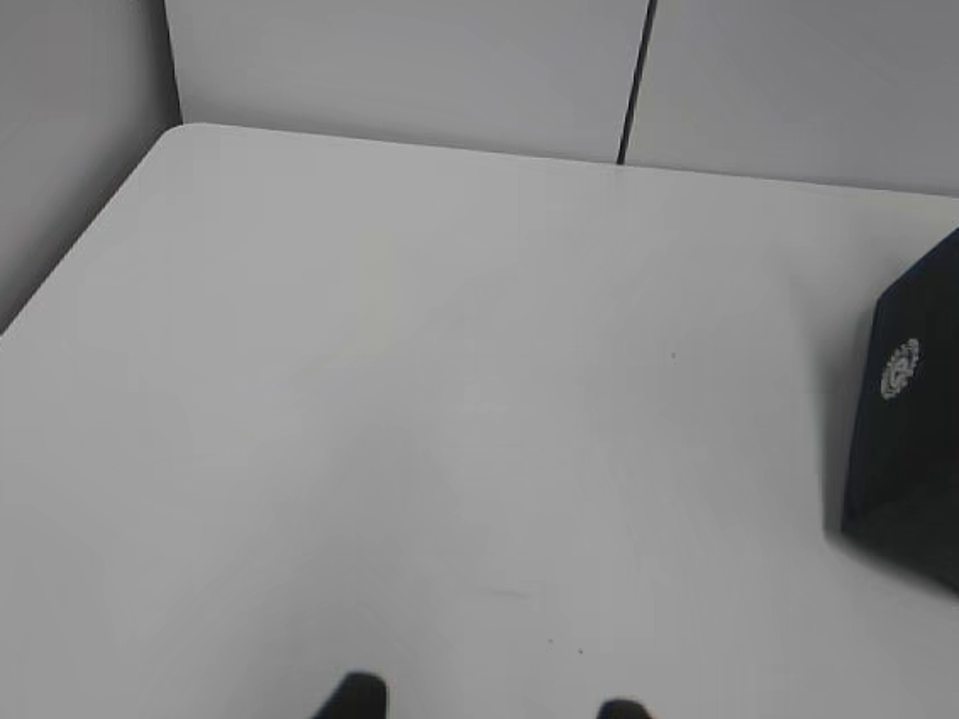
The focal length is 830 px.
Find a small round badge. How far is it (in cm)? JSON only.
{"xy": [898, 370], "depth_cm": 44.5}
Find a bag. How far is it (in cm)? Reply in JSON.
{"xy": [925, 490], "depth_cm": 37.2}
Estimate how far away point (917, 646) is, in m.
0.38
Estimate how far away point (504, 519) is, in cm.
40.9
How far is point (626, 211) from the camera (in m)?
0.60
